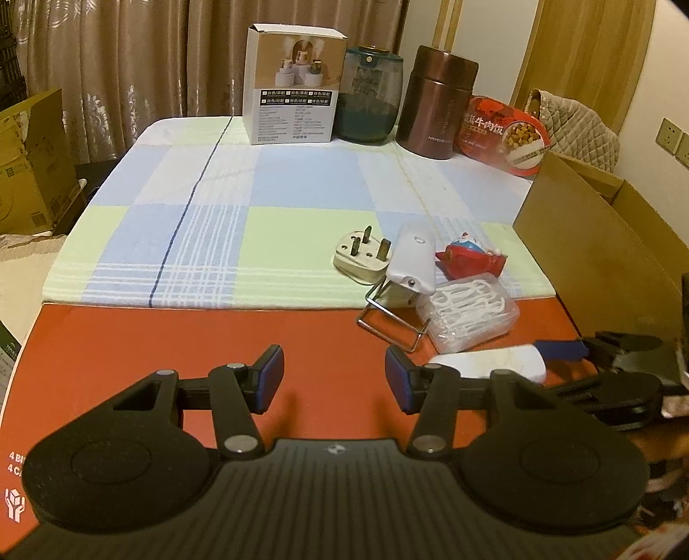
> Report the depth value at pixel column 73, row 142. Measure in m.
About 1.086 metres.
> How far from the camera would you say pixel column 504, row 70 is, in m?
I'd estimate 0.585 metres.
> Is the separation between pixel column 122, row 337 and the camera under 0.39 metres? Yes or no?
Yes
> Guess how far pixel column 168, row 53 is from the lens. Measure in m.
That's 0.973 metres.
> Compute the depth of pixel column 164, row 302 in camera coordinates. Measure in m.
Somewhere near 0.239 metres.
